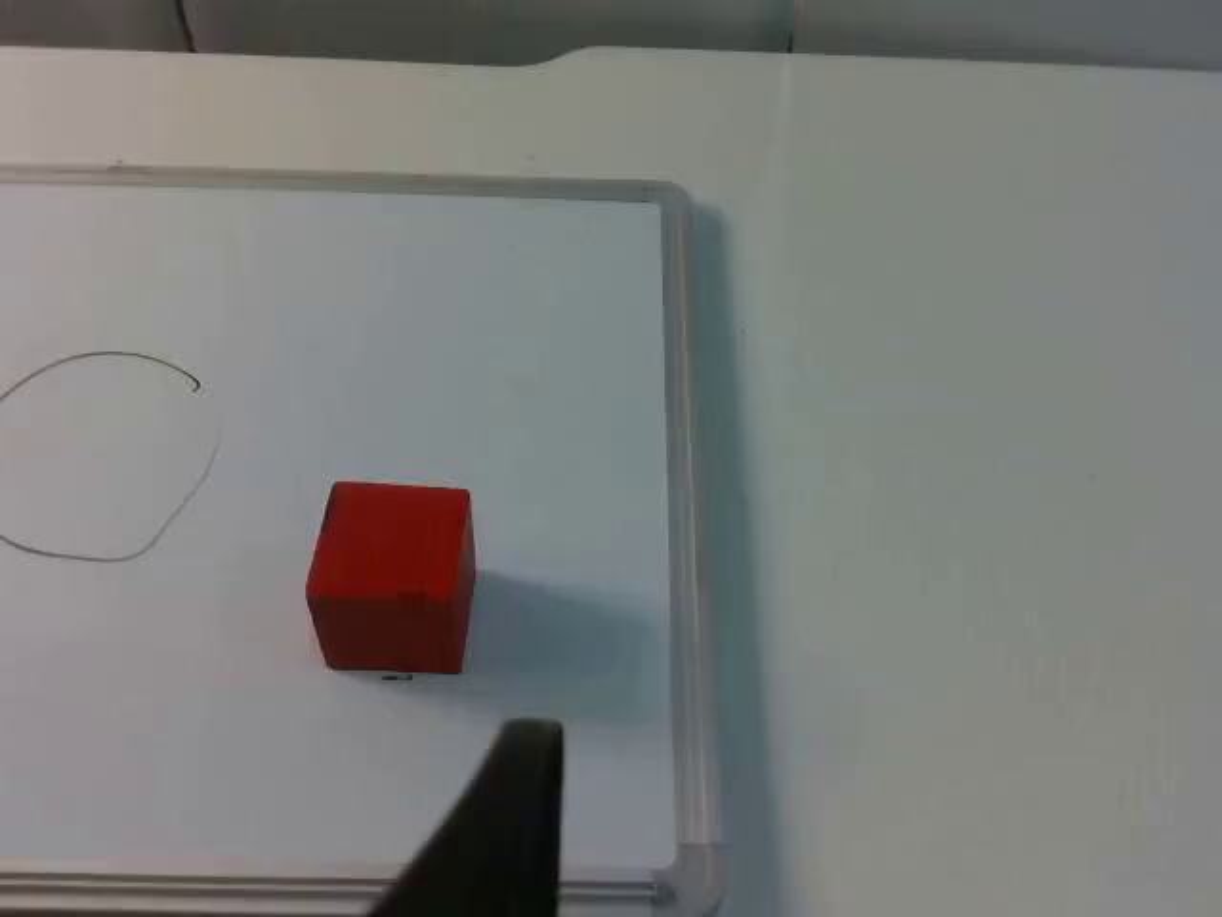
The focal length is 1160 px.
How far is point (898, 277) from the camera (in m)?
0.60
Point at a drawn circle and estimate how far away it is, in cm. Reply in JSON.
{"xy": [105, 461], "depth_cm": 49.1}
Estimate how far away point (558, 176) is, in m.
0.65
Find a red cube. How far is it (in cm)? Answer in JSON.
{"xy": [392, 574], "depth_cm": 39.7}
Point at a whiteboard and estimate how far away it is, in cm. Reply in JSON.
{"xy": [673, 480], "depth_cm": 49.8}
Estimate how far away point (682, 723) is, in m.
0.42
